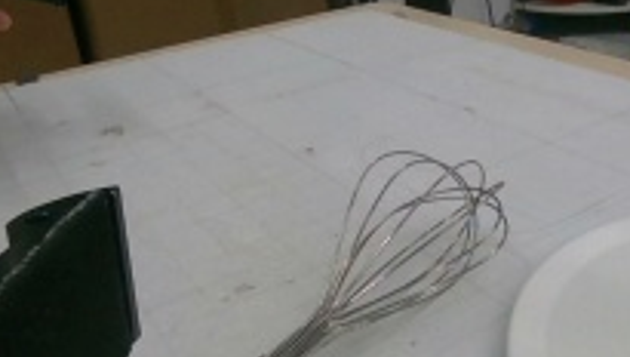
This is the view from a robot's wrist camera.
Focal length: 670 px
1. is the spot at pixel (145,26) closer than 390 centimetres to the camera
Yes or no?
Yes.
2. distance from camera to the spot at pixel (616,127)?
About 40.5 centimetres.
3. What's the camera depth reading for the spot at pixel (600,66)?
About 51.7 centimetres.
4. The spot at pixel (379,232) is how far from the camera?
About 32.8 centimetres.
